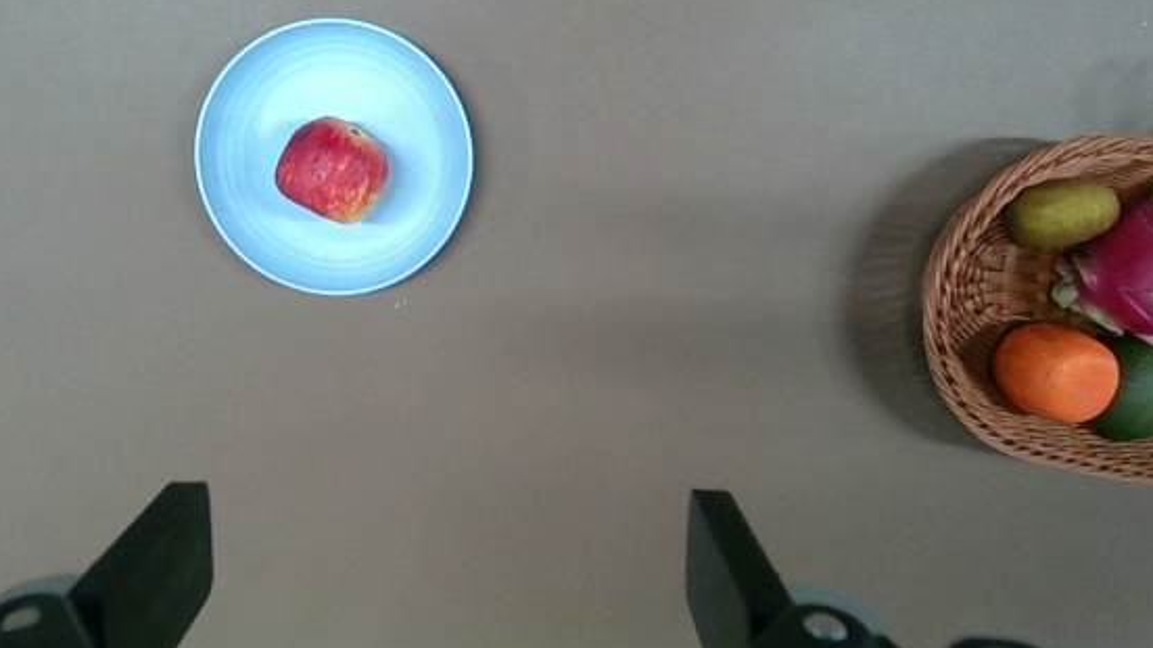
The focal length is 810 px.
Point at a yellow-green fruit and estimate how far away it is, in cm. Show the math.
Position in the image: (1053, 212)
Endpoints: (1052, 181), (1073, 244)
Span in pixels = √((1073 - 1052)² + (244 - 181)²) = 66 px
True span ≈ 4.6 cm
Depth = focal length × true span / span in pixels = 810 × 4.6 / 66 = 56.5 cm
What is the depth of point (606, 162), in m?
0.611
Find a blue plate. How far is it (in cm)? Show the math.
Position in the image: (349, 70)
Endpoints: (195, 156), (473, 156)
Span in pixels = 473 - 195 = 278 px
True span ≈ 20.0 cm
Depth = focal length × true span / span in pixels = 810 × 20.0 / 278 = 58.3 cm
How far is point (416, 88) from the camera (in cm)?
58.8
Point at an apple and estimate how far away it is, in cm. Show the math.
Position in the image: (335, 164)
Endpoints: (289, 143), (381, 193)
Span in pixels = √((381 - 289)² + (193 - 143)²) = 105 px
True span ≈ 6.9 cm
Depth = focal length × true span / span in pixels = 810 × 6.9 / 105 = 53.2 cm
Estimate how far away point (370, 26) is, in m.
0.567
